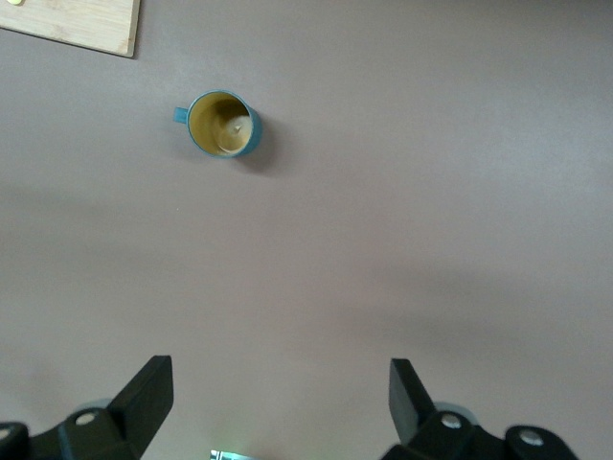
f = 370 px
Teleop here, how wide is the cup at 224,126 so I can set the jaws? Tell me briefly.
The cup at 224,126 measures 3.9 in across.
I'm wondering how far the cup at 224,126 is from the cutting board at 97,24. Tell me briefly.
Going straight from the cutting board at 97,24 to the cup at 224,126 covers 8.6 in.
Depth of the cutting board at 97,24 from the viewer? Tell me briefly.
Measured from the camera, the cutting board at 97,24 is 20.0 in away.
